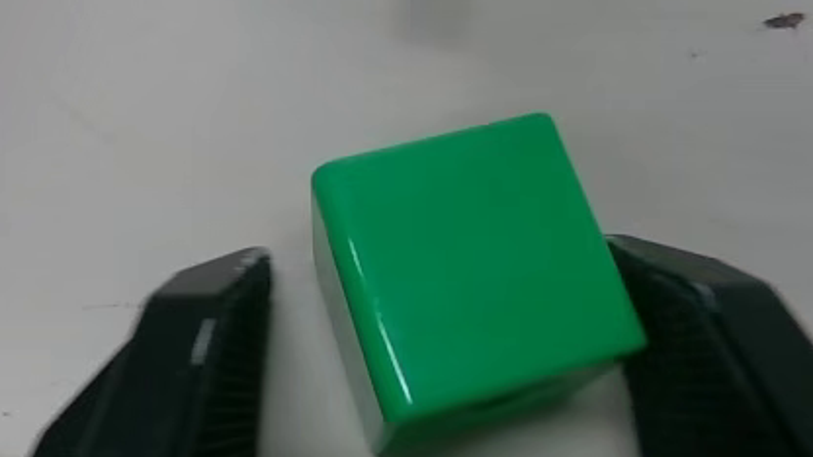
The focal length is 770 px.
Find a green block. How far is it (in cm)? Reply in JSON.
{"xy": [471, 268], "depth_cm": 8.1}
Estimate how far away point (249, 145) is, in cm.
11.3
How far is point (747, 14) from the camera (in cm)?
12.6
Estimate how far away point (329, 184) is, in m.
0.086
